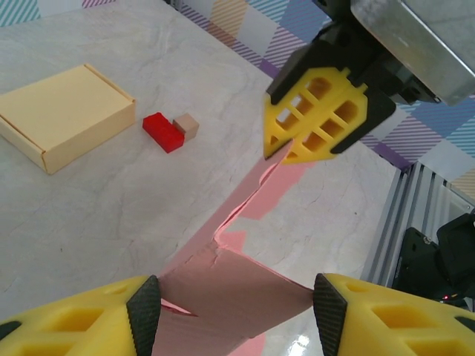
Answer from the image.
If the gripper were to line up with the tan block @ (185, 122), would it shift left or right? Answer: Pretty sure it's left.
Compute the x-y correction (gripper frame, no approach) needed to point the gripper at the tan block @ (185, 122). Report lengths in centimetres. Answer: It's 7.3 cm left and 4.8 cm down.
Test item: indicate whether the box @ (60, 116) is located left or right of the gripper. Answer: My answer: left.
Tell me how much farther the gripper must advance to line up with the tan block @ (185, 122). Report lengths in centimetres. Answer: 37.7 cm.
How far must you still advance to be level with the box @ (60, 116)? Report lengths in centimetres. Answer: About 30.1 cm.
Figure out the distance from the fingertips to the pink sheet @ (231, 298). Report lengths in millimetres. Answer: The gap is 9 mm.
